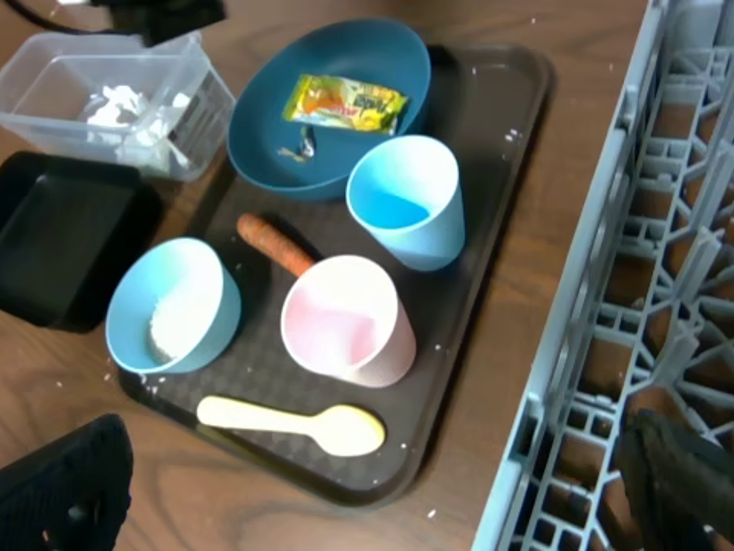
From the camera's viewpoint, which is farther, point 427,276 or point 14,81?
point 14,81

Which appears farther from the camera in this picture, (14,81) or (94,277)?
(14,81)

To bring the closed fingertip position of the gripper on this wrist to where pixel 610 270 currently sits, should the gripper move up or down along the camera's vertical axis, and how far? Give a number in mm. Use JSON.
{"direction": "up", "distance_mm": 38}

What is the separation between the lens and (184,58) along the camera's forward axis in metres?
0.483

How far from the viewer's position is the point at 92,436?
83mm

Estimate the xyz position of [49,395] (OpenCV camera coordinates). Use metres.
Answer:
(-0.310, 0.117, 0.481)

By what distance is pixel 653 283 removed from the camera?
12.26 inches

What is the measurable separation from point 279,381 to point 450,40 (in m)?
0.366

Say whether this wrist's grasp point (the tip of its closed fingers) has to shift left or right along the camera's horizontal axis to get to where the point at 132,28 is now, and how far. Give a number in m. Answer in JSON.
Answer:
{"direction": "left", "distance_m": 0.151}

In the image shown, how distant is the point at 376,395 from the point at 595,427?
0.476 ft

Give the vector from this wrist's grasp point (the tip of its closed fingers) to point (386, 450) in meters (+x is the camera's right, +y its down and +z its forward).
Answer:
(0.014, 0.086, 0.247)

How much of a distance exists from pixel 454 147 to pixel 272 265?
0.191 m

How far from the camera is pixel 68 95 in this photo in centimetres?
67.1

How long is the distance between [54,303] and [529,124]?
0.514 m

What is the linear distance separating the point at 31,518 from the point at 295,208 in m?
0.409

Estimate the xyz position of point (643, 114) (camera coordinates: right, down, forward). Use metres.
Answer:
(0.179, -0.104, 0.319)

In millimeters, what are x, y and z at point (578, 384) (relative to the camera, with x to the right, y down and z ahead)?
(134, 69, 313)

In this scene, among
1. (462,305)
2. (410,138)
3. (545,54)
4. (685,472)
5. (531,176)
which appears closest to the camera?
(685,472)

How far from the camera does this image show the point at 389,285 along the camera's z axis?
0.988 ft

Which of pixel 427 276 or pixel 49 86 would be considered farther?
pixel 49 86

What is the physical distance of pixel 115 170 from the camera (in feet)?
1.793

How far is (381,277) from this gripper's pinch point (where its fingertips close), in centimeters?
21.6

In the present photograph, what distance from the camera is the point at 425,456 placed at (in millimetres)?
333

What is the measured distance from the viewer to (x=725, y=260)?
30.6cm

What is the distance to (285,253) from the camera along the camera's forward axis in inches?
16.56

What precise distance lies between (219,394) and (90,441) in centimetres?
34.2

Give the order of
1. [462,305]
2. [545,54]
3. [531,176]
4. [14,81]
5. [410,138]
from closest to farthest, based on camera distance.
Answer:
[410,138] → [462,305] → [531,176] → [545,54] → [14,81]
